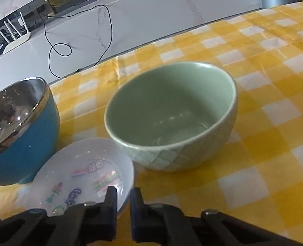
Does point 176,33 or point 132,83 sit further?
point 176,33

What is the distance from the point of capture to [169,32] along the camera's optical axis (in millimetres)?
1381

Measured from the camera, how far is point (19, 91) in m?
0.25

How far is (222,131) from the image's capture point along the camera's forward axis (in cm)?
15.3

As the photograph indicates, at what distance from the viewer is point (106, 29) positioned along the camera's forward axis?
4.282ft

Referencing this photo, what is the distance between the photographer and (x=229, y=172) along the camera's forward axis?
0.591 ft

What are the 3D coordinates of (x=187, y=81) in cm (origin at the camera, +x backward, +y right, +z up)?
(-20.9, 3.0, 3.5)

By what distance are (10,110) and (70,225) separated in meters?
0.22

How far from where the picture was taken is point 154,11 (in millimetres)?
1295

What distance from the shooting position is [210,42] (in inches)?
13.30

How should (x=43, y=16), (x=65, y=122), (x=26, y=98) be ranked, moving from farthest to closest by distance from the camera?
(x=43, y=16)
(x=65, y=122)
(x=26, y=98)

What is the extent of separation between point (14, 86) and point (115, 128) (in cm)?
15.5

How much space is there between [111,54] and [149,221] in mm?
1393

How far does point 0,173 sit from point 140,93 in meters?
0.14

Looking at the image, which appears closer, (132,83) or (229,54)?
(132,83)

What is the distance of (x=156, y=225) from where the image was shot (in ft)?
0.28

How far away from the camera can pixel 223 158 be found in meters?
0.19

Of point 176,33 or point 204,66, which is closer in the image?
point 204,66

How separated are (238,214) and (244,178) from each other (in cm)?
2.9

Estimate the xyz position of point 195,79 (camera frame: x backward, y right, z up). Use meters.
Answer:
(-0.204, 0.037, 0.036)

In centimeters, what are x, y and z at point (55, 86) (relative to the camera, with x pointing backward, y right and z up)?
(-38.5, -15.5, 6.1)

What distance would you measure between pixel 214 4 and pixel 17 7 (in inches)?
48.42

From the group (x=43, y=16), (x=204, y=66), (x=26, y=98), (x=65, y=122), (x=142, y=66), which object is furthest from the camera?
(x=43, y=16)
